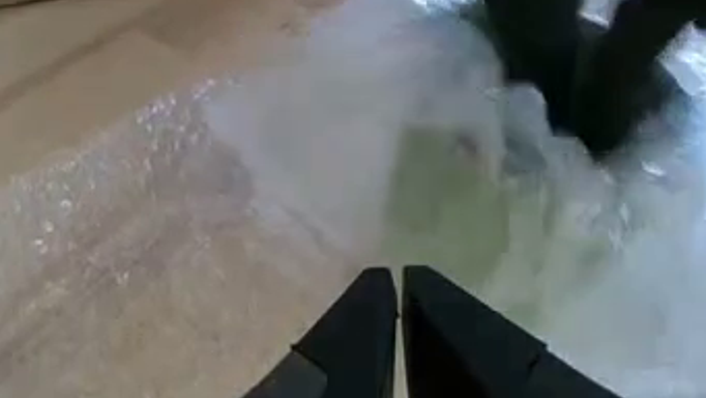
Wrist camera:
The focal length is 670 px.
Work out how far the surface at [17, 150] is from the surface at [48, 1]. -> 11.5 centimetres
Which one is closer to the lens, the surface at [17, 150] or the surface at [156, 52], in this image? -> The surface at [17, 150]
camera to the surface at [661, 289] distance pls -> 27.8 centimetres
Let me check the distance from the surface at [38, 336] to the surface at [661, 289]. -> 23.9 centimetres
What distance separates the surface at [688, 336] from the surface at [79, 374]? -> 22.6 centimetres
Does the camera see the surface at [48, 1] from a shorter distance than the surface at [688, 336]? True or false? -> False
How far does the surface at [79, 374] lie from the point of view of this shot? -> 21.9 centimetres
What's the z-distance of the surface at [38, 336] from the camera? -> 22.5 centimetres
